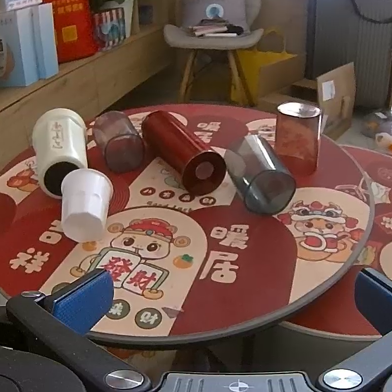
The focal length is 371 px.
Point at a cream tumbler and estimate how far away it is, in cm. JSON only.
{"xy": [59, 150], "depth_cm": 44.0}
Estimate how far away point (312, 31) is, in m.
1.759
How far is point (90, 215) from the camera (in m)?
0.373
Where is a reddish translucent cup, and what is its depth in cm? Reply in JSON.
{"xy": [297, 136], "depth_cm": 51.9}
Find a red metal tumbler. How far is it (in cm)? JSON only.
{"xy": [183, 151], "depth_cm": 47.3}
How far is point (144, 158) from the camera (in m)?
0.544
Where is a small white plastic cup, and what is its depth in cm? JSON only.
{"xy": [84, 203], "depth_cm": 37.8}
